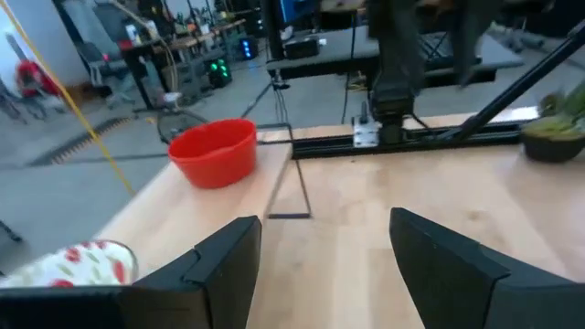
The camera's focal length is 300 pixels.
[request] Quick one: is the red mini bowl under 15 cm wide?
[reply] Yes.
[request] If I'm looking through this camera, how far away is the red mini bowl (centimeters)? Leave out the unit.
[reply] 43.8
